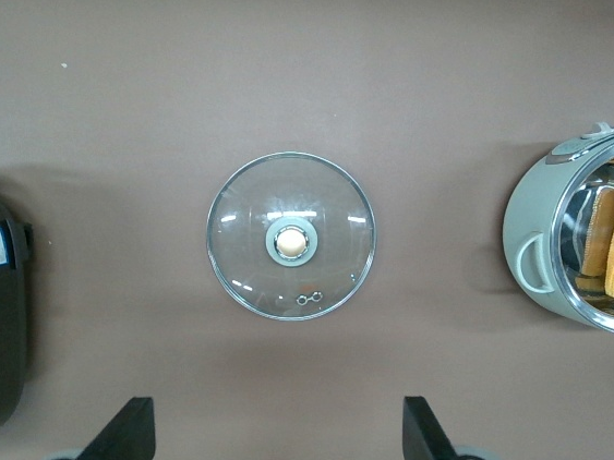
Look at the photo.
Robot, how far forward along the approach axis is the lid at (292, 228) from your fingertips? 0.394 m
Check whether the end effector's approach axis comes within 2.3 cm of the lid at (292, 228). no
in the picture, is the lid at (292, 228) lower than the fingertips no
